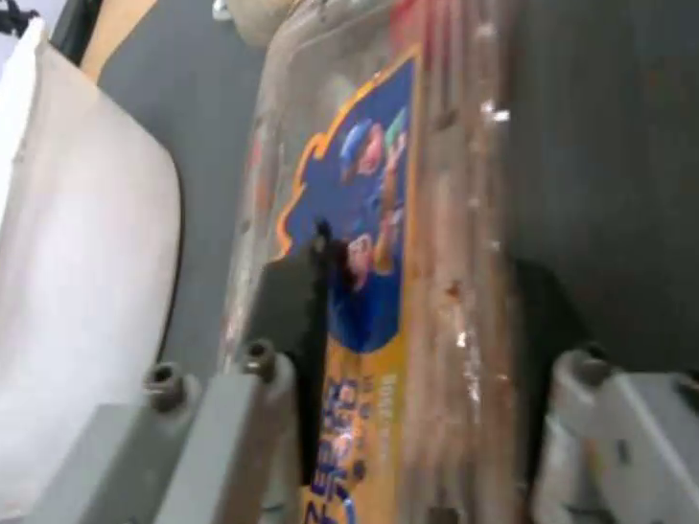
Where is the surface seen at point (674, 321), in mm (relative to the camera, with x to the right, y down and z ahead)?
(72, 10, 101)

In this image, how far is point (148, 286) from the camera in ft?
0.839

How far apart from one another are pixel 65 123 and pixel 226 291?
0.102m

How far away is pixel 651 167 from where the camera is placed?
11.2 cm

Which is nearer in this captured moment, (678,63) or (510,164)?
(678,63)

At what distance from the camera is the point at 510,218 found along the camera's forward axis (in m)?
0.130

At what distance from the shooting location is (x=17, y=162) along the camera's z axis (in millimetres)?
207

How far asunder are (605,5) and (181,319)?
0.223 metres

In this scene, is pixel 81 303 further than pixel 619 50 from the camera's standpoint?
Yes

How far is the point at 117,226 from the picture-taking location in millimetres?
245

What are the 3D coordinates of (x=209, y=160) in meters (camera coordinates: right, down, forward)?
(-0.084, -0.045, 0.279)

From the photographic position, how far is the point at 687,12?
0.114 meters

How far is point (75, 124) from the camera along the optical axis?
0.784 ft

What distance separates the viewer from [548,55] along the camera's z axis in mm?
136

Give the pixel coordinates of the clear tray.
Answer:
(377, 234)

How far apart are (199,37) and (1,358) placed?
207 millimetres

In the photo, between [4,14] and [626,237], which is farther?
[4,14]

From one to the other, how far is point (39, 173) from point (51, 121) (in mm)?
24
